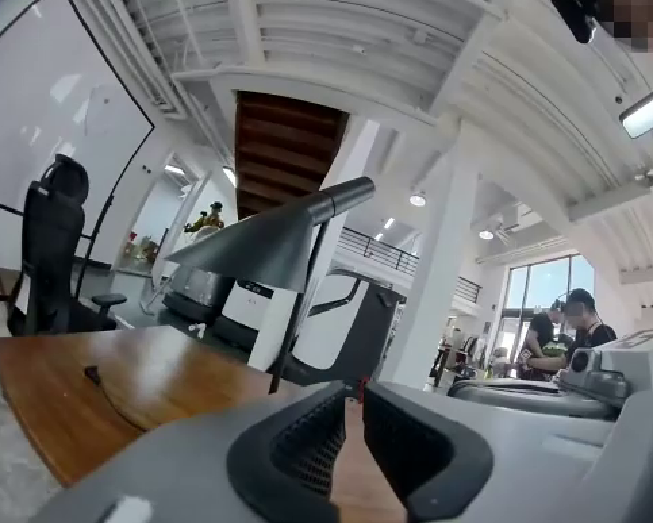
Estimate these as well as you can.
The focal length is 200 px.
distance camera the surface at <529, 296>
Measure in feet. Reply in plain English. Along the camera's viewing axis, the surface at <529, 296> is 16.2 feet out.
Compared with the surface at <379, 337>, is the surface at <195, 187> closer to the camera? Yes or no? no
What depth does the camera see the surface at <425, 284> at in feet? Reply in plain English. Measured from the camera, the surface at <425, 284> is 3.6 feet away.
